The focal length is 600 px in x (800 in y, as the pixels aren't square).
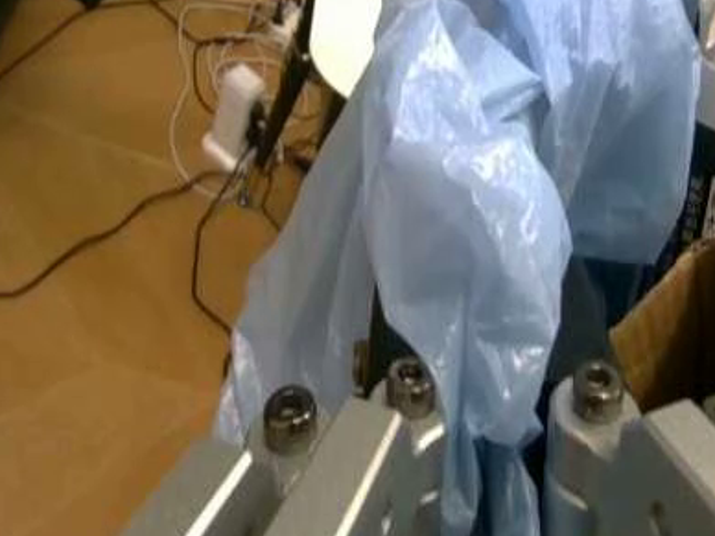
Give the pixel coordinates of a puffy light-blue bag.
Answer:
[481,159]

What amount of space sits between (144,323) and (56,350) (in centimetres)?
13.9

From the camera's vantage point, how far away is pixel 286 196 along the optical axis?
54.75 inches

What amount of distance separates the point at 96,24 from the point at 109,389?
751mm

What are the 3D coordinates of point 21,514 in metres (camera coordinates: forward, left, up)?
(0.877, 0.457, -0.253)

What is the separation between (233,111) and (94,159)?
279 millimetres

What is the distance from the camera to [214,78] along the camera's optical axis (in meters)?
1.511

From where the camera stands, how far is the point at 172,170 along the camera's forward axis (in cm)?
130.2

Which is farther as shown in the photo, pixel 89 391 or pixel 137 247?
pixel 137 247

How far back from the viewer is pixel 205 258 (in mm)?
1217

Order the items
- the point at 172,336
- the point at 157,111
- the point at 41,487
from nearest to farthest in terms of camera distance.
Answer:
the point at 41,487, the point at 172,336, the point at 157,111

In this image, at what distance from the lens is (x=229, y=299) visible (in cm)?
118.6

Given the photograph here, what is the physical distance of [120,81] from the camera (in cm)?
138.4

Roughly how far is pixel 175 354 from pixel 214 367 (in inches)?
2.65

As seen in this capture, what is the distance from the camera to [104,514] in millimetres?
912

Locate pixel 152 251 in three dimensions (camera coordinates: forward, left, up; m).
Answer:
(1.182, 0.386, 0.025)

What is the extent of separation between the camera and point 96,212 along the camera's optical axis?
3.860 feet
